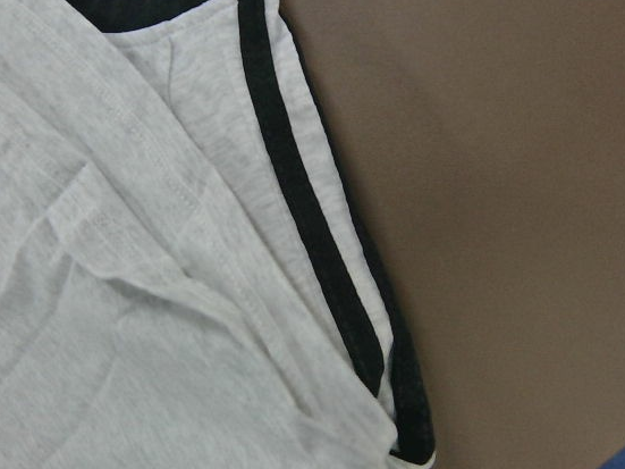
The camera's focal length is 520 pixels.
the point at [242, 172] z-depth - 0.216 m
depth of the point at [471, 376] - 0.210 m
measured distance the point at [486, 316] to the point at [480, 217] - 0.039 m
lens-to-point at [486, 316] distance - 0.207 m
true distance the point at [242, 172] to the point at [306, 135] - 0.031 m
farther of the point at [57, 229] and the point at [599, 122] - the point at [57, 229]
